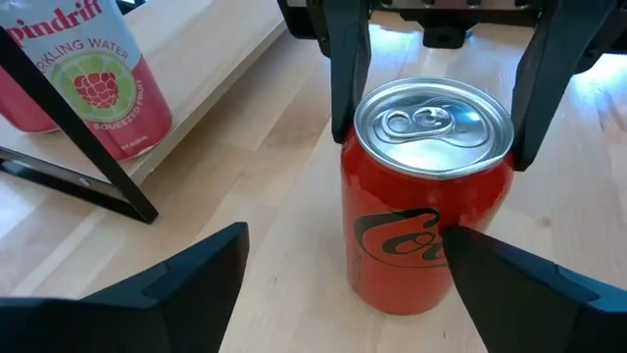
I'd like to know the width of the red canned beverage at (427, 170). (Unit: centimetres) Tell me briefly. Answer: The span of the red canned beverage at (427, 170) from edge to edge is 5.9cm.
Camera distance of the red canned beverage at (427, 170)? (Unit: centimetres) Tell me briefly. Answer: The red canned beverage at (427, 170) has a depth from the camera of 10.4cm.
